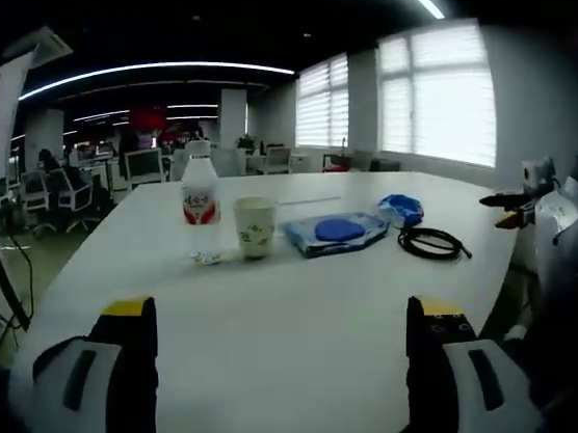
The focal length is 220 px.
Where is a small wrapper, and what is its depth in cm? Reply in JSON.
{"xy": [206, 258], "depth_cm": 30.5}
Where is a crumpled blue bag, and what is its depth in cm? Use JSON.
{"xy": [401, 209], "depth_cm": 48.3}
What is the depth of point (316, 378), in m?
0.133
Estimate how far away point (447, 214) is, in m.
0.549
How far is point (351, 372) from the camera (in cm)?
13.6
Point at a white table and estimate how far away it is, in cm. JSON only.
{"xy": [301, 319], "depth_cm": 20.7}
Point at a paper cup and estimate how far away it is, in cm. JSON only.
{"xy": [255, 226], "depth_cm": 30.9}
